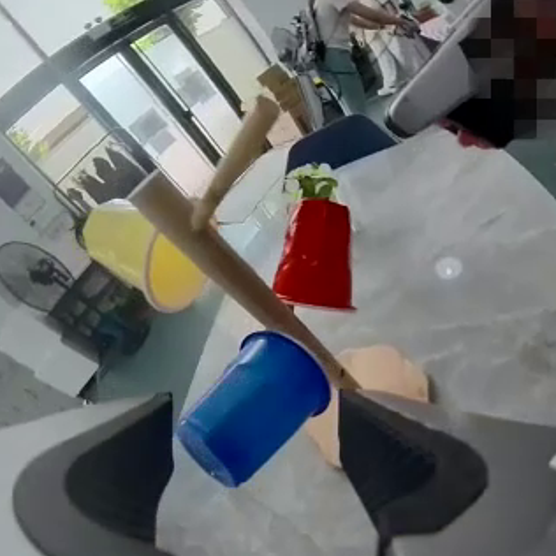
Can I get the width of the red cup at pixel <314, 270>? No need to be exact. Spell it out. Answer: forty-seven millimetres
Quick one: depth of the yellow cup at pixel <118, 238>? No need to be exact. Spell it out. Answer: one hundred forty-seven millimetres
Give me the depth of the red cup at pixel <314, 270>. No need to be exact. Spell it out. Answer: one hundred seventy-three millimetres
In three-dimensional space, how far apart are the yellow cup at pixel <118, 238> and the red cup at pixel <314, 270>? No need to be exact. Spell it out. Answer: one hundred twenty-four millimetres
